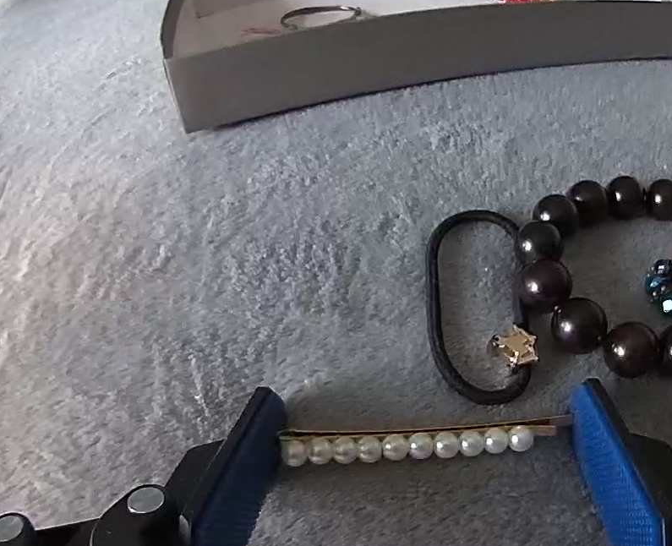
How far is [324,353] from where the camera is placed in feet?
0.435

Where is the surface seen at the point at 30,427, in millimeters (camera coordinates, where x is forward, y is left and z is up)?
(124, 88, -42)

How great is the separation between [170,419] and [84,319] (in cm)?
5.1

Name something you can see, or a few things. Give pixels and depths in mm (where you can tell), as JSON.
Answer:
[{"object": "black hair tie", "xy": [465, 324]}, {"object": "dark wooden bead bracelet", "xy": [609, 281]}, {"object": "straight pearl hair clip", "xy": [410, 446], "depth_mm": 107}, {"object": "shallow grey box", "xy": [431, 62], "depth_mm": 216}]

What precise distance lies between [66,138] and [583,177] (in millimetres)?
245

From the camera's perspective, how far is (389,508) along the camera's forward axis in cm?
10.1

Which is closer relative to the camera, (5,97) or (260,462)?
(260,462)

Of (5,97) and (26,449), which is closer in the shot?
(26,449)

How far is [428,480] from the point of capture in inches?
4.11

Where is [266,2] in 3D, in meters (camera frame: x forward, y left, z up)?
(0.340, 0.057, 0.193)

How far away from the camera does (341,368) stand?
12.9 cm

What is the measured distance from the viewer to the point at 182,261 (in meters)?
0.163

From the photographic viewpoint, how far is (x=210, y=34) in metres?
0.309

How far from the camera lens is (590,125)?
0.628 ft

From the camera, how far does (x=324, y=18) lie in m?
0.304

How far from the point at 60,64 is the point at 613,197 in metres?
0.364

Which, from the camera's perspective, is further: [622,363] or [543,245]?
[543,245]

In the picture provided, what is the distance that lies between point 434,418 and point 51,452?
0.101m
